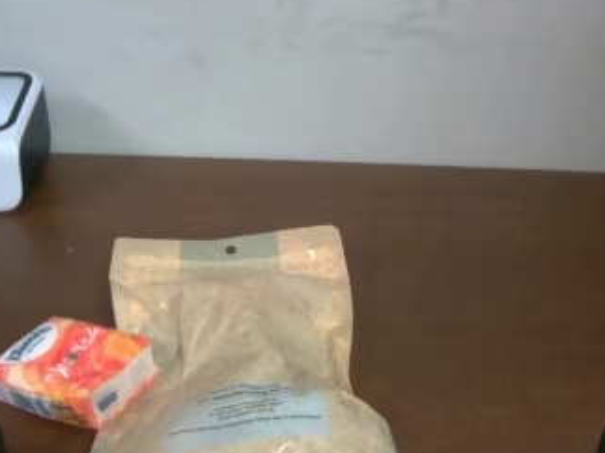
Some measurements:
**The packet at pixel (75, 370): how wide? Answer in a sentence.**
The real width of the packet at pixel (75, 370) is roughly 0.051 metres.

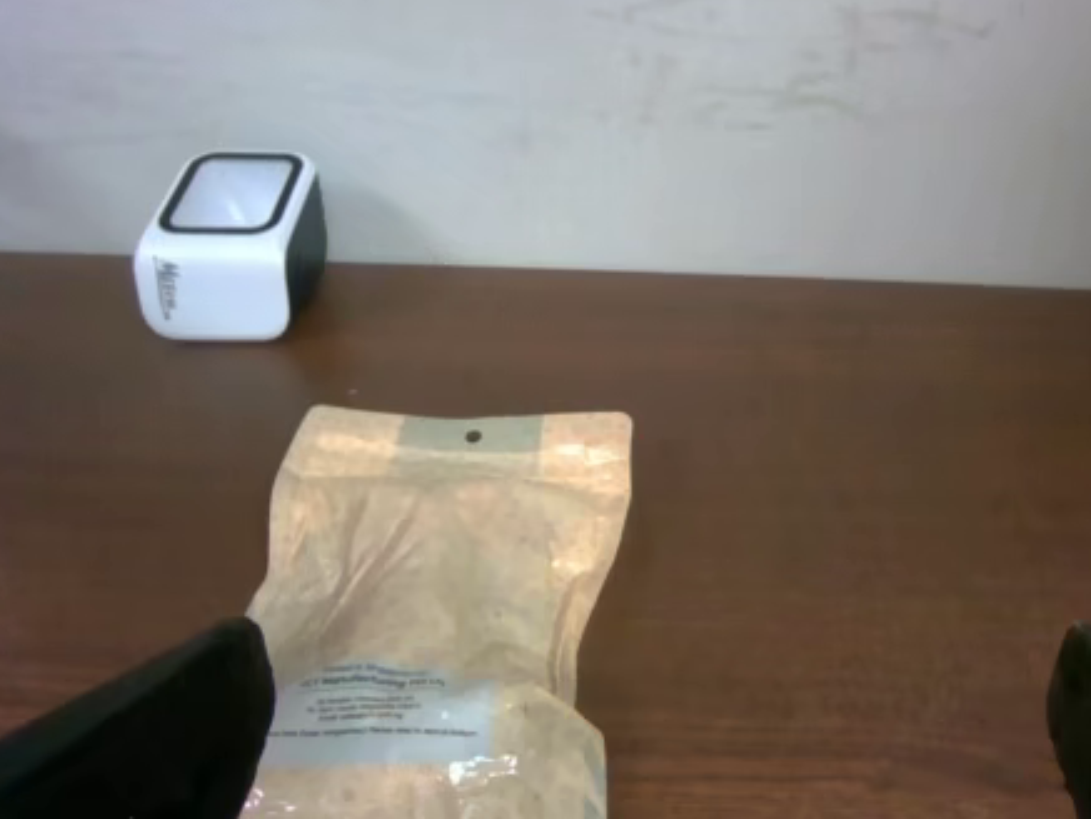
**The white barcode scanner at pixel (228, 265): how wide? Answer in a sentence.**
The real width of the white barcode scanner at pixel (228, 265) is roughly 0.117 metres.

